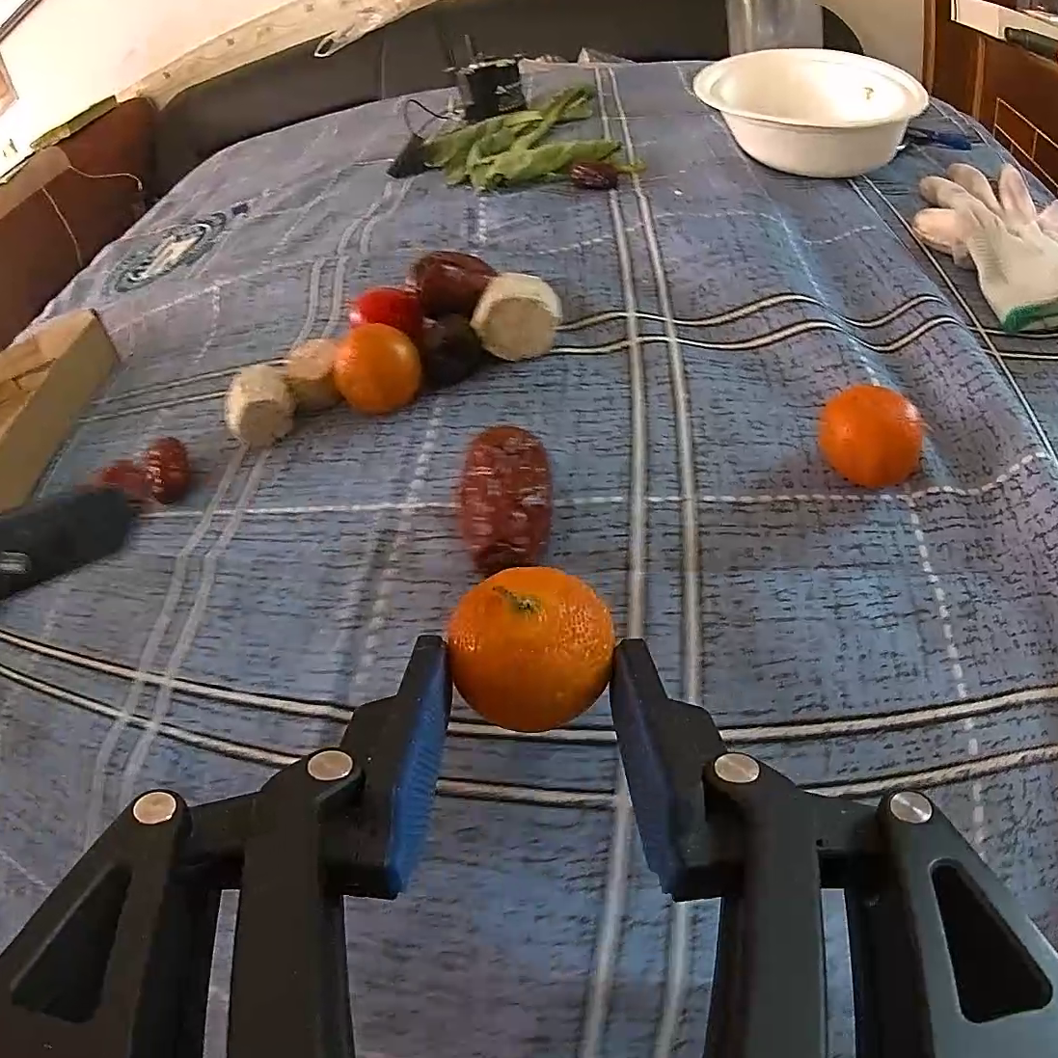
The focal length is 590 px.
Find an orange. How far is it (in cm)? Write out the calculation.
Pixel: (531, 637)
Opposite edges: (449, 657), (614, 640)
Span in the image = √((614 − 449)² + (657 − 640)²) = 166 px
True span ≈ 3.2 cm
Depth = focal length × true span ÷ span in the image = 590 × 3.2 ÷ 166 = 11.4 cm
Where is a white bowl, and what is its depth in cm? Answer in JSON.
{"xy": [831, 136], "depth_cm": 24.5}
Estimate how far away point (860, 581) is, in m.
0.139
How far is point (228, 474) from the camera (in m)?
0.214
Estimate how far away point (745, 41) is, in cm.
34.5
